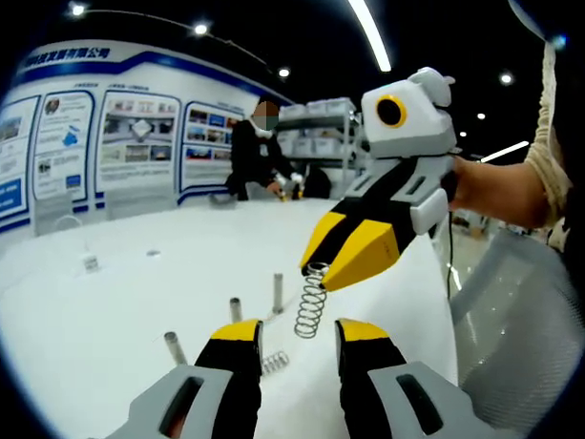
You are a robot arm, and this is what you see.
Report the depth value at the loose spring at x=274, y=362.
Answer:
~16.9 cm.
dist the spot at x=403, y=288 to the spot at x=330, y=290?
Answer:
~29.8 cm.
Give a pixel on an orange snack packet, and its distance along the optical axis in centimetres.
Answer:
No orange snack packet in view.
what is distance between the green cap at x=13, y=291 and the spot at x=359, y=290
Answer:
Not in view.
